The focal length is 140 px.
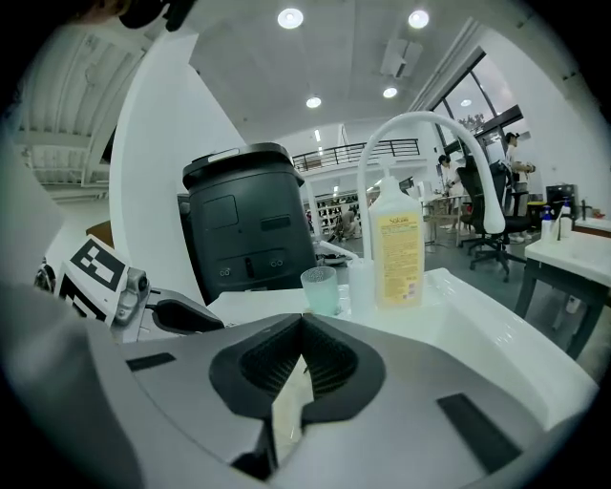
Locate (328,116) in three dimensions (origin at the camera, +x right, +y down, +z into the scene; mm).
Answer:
(861, -4522, 4142)

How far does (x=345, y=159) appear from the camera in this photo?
195.64 inches

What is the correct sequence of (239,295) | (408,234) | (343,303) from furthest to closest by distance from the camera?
(239,295) > (343,303) > (408,234)

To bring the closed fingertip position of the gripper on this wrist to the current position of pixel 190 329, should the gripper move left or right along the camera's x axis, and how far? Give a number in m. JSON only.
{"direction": "left", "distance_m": 0.152}

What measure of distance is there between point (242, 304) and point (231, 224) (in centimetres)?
31.8

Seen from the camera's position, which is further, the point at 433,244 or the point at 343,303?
the point at 433,244

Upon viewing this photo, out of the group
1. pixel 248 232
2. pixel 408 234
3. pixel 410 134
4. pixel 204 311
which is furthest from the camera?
pixel 410 134

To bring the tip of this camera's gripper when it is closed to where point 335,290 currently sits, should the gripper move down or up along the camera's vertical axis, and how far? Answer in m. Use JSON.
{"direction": "down", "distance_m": 0.047}

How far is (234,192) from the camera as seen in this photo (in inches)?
20.78

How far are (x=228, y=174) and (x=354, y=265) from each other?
571 mm

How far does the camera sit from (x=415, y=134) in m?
3.865

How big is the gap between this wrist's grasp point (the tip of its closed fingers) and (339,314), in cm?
23.1

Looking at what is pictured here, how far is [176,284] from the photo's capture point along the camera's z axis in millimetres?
429

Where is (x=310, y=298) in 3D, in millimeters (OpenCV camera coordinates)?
(13, 120, 298)

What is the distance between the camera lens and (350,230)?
145.72 inches

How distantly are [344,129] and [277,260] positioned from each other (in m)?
6.132

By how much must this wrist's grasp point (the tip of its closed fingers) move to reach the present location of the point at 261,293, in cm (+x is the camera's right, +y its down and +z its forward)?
(-12.5, 10.1, 30.6)

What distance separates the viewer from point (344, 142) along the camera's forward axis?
4824mm

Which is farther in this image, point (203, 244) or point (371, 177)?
point (371, 177)

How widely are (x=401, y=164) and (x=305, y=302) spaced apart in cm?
621.9

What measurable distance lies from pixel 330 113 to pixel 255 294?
19.836ft

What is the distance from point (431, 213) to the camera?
1.913 m

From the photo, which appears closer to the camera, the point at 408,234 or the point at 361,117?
the point at 408,234

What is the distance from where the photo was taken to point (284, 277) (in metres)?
0.588

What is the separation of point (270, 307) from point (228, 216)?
0.393 metres

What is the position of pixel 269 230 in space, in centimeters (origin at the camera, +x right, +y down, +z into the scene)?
(-13.9, -4.8, 56.3)

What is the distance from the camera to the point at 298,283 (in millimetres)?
603
